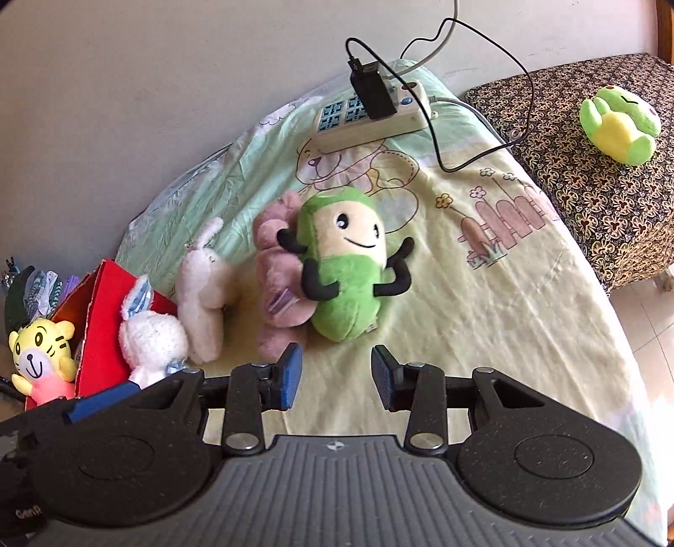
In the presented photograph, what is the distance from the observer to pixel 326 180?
401 millimetres

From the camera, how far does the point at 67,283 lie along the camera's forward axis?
2.078ft

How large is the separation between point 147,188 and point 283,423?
0.675m

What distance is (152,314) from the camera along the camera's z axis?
28.8 cm

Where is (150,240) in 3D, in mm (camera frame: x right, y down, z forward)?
(-384, -71, 566)

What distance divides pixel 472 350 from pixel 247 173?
0.448 metres

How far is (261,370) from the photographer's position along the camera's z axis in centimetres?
9.3

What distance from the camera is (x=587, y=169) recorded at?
0.372m

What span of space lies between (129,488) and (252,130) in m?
0.623

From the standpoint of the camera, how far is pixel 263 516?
1.50 inches

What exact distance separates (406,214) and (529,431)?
280 millimetres

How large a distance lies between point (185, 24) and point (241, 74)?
0.163m

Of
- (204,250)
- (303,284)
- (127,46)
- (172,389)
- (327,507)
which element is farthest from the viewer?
(127,46)

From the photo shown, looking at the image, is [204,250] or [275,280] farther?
[204,250]

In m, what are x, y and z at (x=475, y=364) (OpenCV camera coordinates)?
(0.103, 0.067, 0.214)

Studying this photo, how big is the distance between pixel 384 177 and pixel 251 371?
31.5cm

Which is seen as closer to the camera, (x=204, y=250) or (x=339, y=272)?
(x=339, y=272)

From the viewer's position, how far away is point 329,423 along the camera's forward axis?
0.240 m

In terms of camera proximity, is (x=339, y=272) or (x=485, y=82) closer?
(x=339, y=272)

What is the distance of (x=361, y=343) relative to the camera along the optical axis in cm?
26.5

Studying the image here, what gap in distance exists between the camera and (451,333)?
0.770 feet

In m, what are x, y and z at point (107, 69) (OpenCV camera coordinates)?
(-0.462, -0.413, 0.401)

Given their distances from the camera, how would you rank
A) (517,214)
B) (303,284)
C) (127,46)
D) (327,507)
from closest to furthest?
(327,507) → (303,284) → (517,214) → (127,46)
